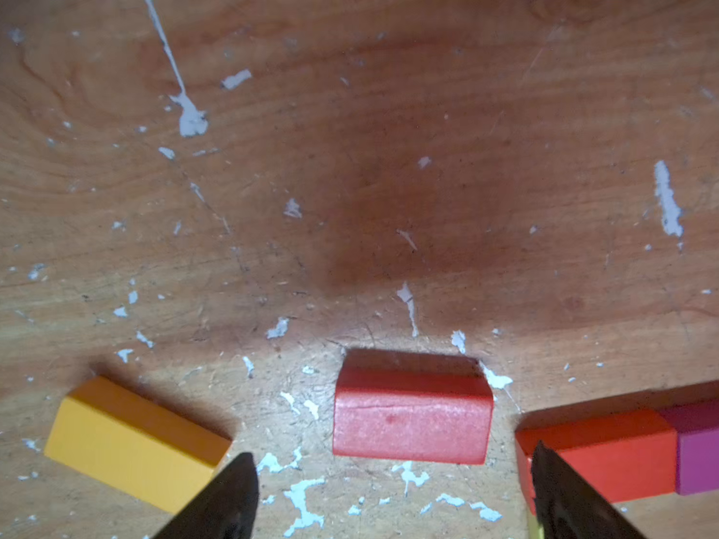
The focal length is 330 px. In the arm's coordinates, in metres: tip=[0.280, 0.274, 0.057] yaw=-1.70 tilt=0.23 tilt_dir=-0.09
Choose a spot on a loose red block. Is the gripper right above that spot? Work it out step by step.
Loose red block: at (410, 420)
Going straight down, the gripper lands at: (399, 409)
Gap right in the picture: about 0.005 m
Gap up in the picture: about -0.004 m
Picture right, in the arm's axes = (cos(yaw), sin(yaw)) = (cos(-1.70), sin(-1.70)) = (-0.129, -0.992)
Picture up, in the arm's axes = (-sin(yaw), cos(yaw)) = (0.992, -0.129)
Move = gap right * picture right + gap up * picture up = 0.005 * (-0.129, -0.992) + (-0.004) * (0.992, -0.129) = (-0.005, -0.004) m
Target = tip + move = (0.280, 0.274) + (-0.005, -0.004) = (0.275, 0.270) m
Distance to move = sqrt((-0.005)^2 + (-0.004)^2) = 0.006 m
Lined up (within 0.02 m)? 0.006 < 0.02, so yes
